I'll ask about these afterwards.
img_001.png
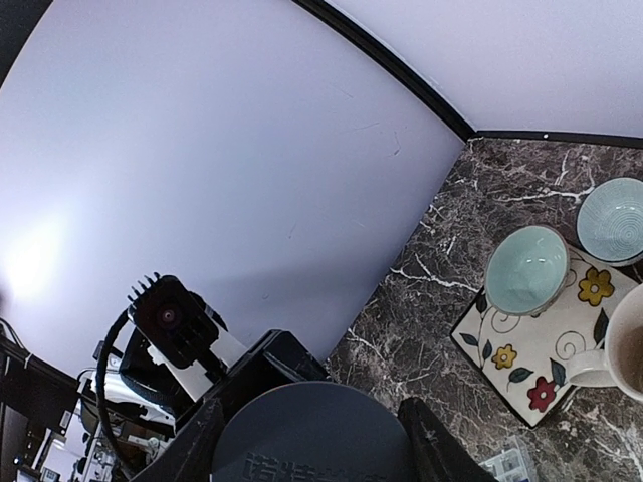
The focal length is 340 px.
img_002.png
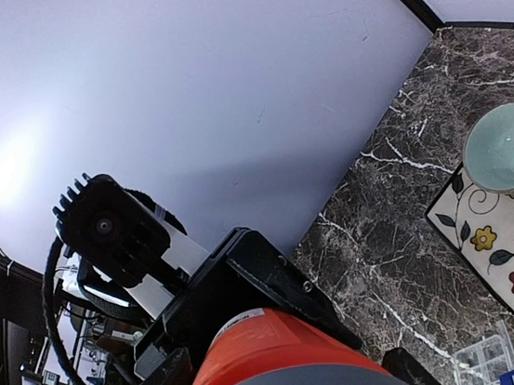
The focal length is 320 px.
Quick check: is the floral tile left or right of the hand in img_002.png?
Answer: right
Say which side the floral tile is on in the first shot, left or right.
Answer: right
